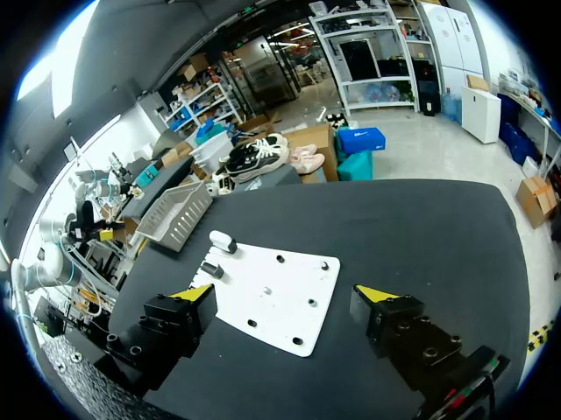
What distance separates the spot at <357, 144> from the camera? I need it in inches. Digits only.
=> 45.3
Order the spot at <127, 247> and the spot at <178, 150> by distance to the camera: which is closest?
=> spot at <178, 150>
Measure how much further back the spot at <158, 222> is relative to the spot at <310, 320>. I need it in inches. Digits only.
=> 18.0
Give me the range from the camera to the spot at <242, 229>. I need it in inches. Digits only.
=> 17.0
